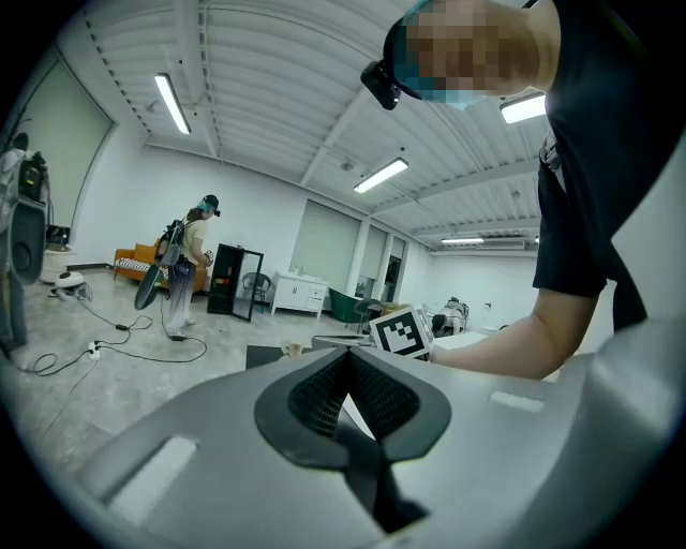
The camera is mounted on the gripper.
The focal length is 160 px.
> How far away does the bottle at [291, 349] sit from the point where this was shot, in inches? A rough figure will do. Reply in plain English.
The camera sees the bottle at [291, 349] at a depth of 12 inches.
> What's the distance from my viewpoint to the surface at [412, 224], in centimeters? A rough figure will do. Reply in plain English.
From where the picture was taken, the surface at [412, 224] is about 423 centimeters away.
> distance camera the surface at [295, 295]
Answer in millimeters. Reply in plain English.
The depth of the surface at [295, 295] is 2892 millimeters.
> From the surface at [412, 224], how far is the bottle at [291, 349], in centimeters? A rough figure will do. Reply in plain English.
Between the surface at [412, 224] and the bottle at [291, 349], the distance is 462 centimeters.
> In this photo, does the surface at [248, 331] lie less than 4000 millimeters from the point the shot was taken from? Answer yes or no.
yes
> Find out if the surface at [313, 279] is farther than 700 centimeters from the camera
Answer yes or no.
no
